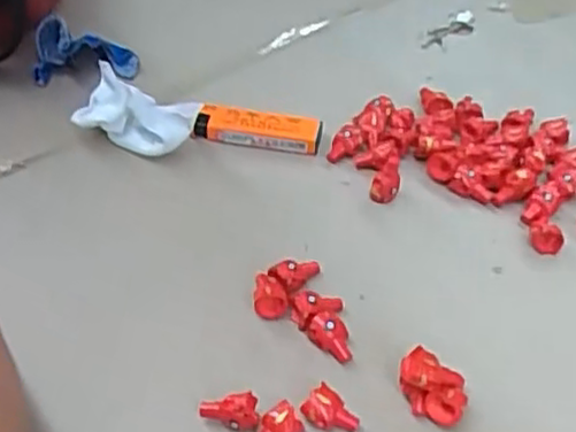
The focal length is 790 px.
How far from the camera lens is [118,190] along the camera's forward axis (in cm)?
46.5

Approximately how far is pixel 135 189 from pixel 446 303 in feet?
0.624

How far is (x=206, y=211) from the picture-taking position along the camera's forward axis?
1.474ft

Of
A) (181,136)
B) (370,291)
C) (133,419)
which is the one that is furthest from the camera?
(181,136)

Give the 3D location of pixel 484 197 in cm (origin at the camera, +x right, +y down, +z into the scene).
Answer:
(11.0, -1.1, 44.9)

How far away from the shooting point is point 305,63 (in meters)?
0.678

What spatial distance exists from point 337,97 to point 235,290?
31.6cm

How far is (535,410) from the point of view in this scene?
0.374 meters

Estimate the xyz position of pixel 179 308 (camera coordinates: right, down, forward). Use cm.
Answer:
(-5.6, 4.8, 41.3)

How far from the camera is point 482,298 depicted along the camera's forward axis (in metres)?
0.411

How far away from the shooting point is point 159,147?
1.518 ft

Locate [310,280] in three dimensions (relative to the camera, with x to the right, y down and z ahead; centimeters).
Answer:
(1.2, 3.3, 40.5)

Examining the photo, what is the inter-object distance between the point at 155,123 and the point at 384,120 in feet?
0.449

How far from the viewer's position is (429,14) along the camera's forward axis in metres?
0.572

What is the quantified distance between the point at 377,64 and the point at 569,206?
0.202 metres

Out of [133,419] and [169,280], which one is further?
[169,280]

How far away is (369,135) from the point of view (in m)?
0.478

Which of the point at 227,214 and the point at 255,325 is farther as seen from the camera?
the point at 227,214

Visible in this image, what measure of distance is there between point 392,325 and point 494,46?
25.7 centimetres

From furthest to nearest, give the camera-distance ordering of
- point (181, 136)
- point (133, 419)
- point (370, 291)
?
1. point (181, 136)
2. point (370, 291)
3. point (133, 419)

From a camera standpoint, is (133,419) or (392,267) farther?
(392,267)

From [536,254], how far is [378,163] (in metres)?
0.099

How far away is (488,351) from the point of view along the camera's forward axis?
0.392 metres
